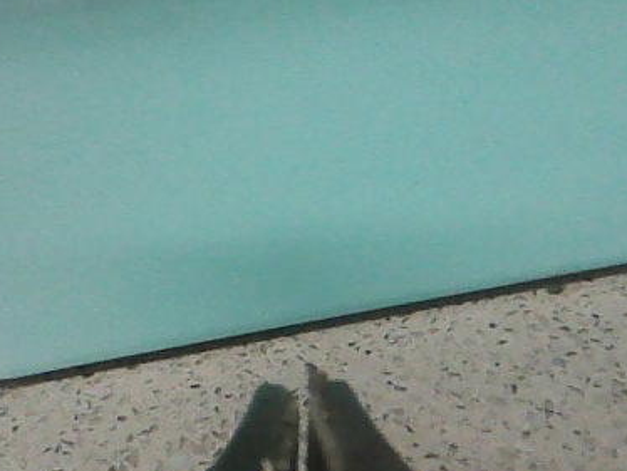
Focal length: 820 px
**Question:** Estimate depth: pixel (84, 15).
**Answer:** 137 millimetres

**Question:** Is pixel (580, 20) in excess of 110 millimetres from the lens? Reply YES or NO.
**Answer:** YES

**Question:** Which lies at a shorter distance from the camera: pixel (150, 76) or pixel (310, 223)?
**Answer:** pixel (150, 76)

**Question:** Looking at this photo, what's the depth of pixel (362, 188)?
**Answer:** 171 millimetres

**Question:** Taking depth into account, what's the distance between pixel (362, 188) and pixel (310, 223)?
**Answer:** 13 millimetres

**Question:** Report the point-to-point distance between pixel (253, 433) and pixel (84, 15).
**Answer:** 79 millimetres

